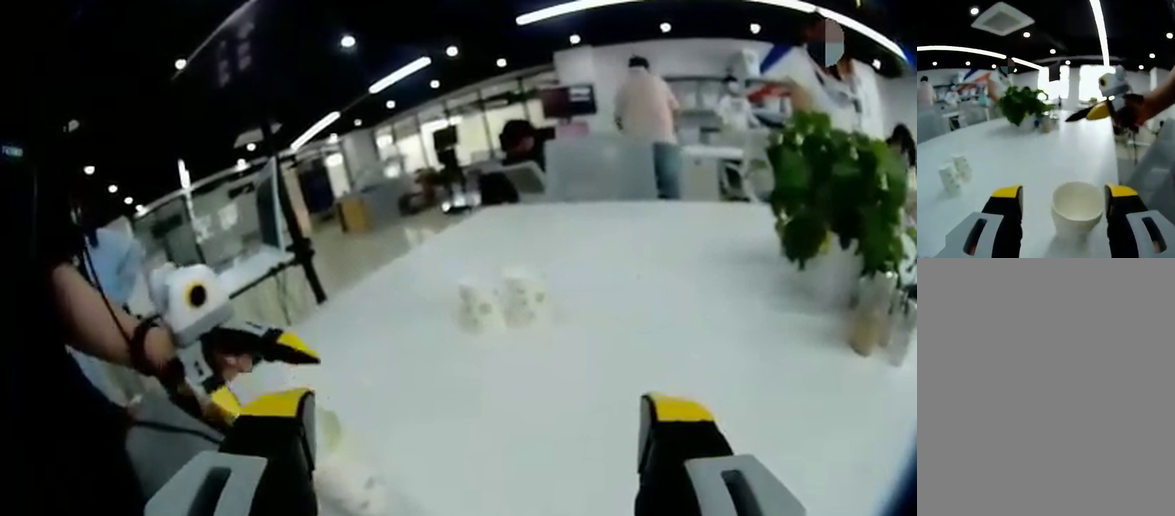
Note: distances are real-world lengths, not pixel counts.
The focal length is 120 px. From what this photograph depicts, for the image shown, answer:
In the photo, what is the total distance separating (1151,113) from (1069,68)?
6040 millimetres

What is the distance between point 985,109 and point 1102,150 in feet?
8.958

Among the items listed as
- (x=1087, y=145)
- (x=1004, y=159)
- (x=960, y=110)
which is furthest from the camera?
(x=960, y=110)

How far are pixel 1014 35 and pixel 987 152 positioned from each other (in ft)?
12.371

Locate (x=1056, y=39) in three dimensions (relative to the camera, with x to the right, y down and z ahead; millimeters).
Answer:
(237, -2849, 3220)

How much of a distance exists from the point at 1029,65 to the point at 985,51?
261.5cm

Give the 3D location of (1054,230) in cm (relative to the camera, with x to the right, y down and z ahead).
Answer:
(1.0, 19.0, 17.5)

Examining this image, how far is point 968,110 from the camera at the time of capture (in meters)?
2.230

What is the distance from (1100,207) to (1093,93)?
5701 mm

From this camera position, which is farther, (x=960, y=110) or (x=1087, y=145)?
(x=960, y=110)

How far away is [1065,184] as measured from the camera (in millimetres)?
170

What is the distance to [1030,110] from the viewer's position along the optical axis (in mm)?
765

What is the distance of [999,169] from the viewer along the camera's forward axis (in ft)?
1.268

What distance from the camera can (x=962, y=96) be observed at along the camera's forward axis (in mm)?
4132

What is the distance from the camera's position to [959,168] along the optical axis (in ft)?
0.950

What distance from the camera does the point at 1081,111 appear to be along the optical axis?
333 mm

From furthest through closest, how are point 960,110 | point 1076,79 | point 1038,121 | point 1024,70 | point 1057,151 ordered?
point 1024,70 > point 1076,79 > point 960,110 > point 1038,121 > point 1057,151

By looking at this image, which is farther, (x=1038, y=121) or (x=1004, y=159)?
(x=1038, y=121)

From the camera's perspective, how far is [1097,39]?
282.7cm

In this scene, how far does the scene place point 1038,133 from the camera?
781 mm

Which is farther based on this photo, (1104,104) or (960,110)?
(960,110)

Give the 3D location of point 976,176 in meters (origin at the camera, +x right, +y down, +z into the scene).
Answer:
(-0.230, 0.149, 0.337)

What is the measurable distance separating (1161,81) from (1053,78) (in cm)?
432.9
